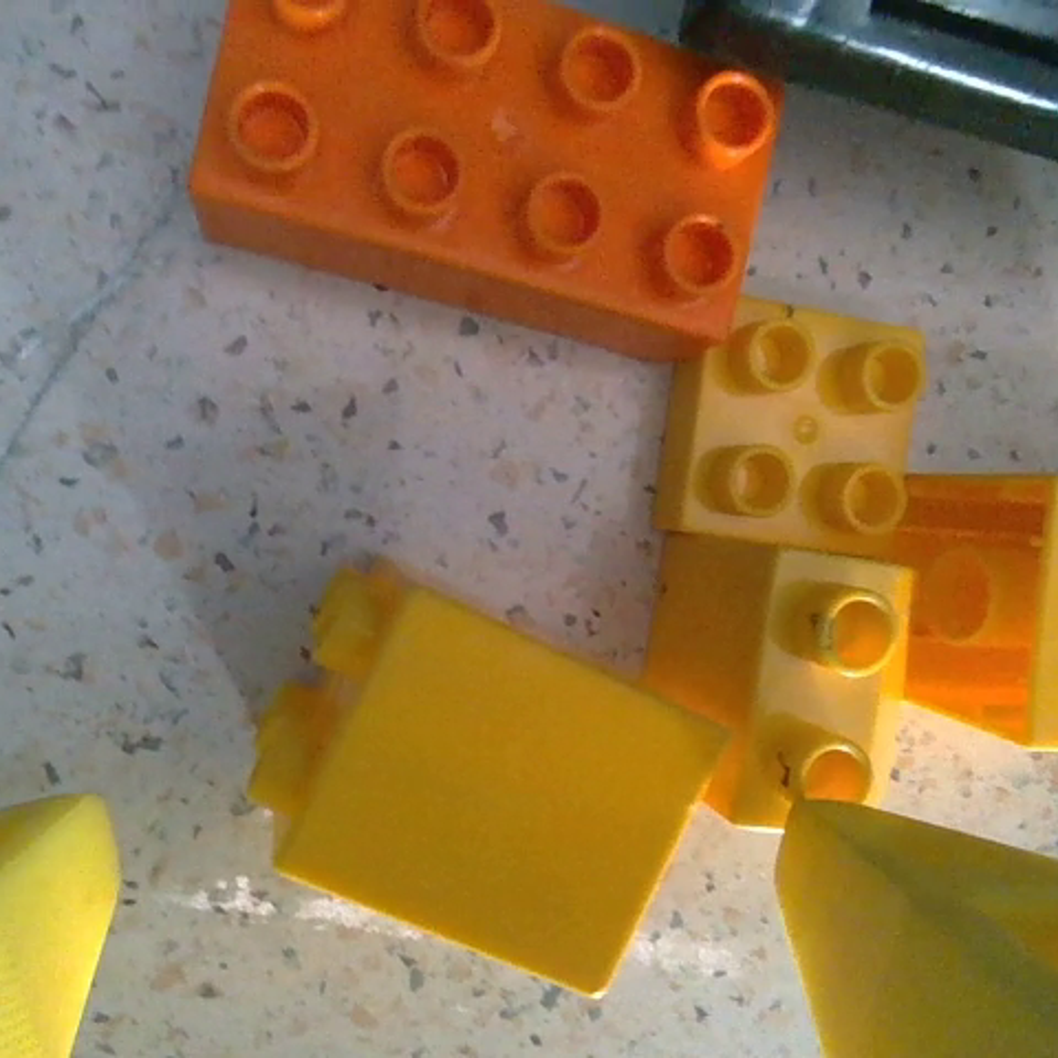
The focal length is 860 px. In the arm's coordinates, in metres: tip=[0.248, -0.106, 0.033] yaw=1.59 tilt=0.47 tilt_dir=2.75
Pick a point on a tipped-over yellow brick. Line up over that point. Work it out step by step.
Tipped-over yellow brick: pixel (490, 805)
Where the gripper would land: (443, 843)
Error right in the picture ≈ 0.003 m
Error up in the picture ≈ 0.007 m
Picture right, in the arm's axes = (cos(yaw), sin(yaw)) = (cos(1.59), sin(1.59)) = (-0.019, 1.000)
Picture up, in the arm's axes = (-sin(yaw), cos(yaw)) = (-1.000, -0.019)
Move = error right * picture right + error up * picture up = 0.003 * (-0.019, 1.000) + 0.007 * (-1.000, -0.019) = (-0.007, 0.003) m
New position = tip + move = (0.248, -0.106) + (-0.007, 0.003) = (0.241, -0.103) m
Length of the move = sqrt((-0.007)^2 + 0.003^2) = 0.008 m
Lined up before moving (within 0.02 m)? 0.008 < 0.02, so yes
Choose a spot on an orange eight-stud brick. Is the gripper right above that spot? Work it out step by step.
Orange eight-stud brick: pixel (490, 166)
Where the gripper would land: (443, 843)
Error right in the picture ≈ 0.006 m
Error up in the picture ≈ 0.074 m
Picture right, in the arm's axes = (cos(yaw), sin(yaw)) = (cos(1.59), sin(1.59)) = (-0.019, 1.000)
Picture up, in the arm's axes = (-sin(yaw), cos(yaw)) = (-1.000, -0.019)
Move = error right * picture right + error up * picture up = 0.006 * (-0.019, 1.000) + 0.074 * (-1.000, -0.019) = (-0.074, 0.005) m
New position = tip + move = (0.248, -0.106) + (-0.074, 0.005) = (0.174, -0.101) m
Length of the move = sqrt((-0.074)^2 + 0.005^2) = 0.074 m
Lined up (within 0.02 m)? 0.074 >= 0.02, so no
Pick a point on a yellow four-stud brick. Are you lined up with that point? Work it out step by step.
Yellow four-stud brick: pixel (796, 433)
Where the gripper would land: (443, 843)
Error right in the picture ≈ 0.050 m
Error up in the picture ≈ 0.046 m
Picture right, in the arm's axes = (cos(yaw), sin(yaw)) = (cos(1.59), sin(1.59)) = (-0.019, 1.000)
Picture up, in the arm's axes = (-sin(yaw), cos(yaw)) = (-1.000, -0.019)
Move = error right * picture right + error up * picture up = 0.050 * (-0.019, 1.000) + 0.046 * (-1.000, -0.019) = (-0.047, 0.049) m
New position = tip + move = (0.248, -0.106) + (-0.047, 0.049) = (0.201, -0.057) m
Length of the move = sqrt((-0.047)^2 + 0.049^2) = 0.068 m
Lined up (within 0.02 m)? 0.068 >= 0.02, so no
